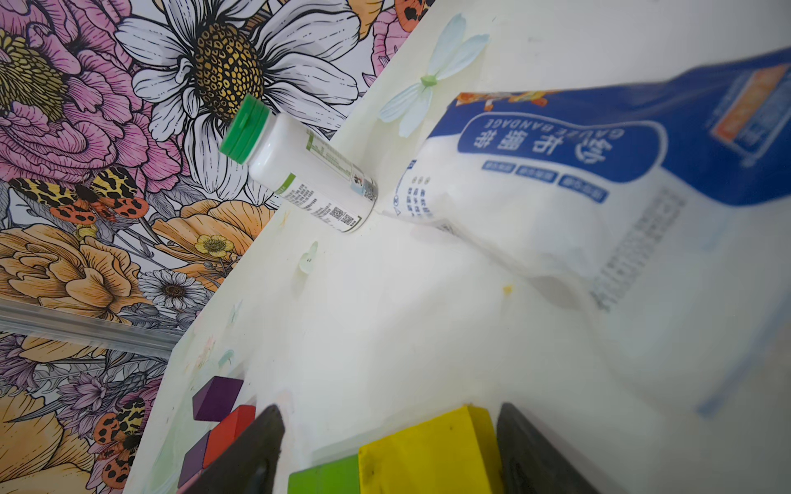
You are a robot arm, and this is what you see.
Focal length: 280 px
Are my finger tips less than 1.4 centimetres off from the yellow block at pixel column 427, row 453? no
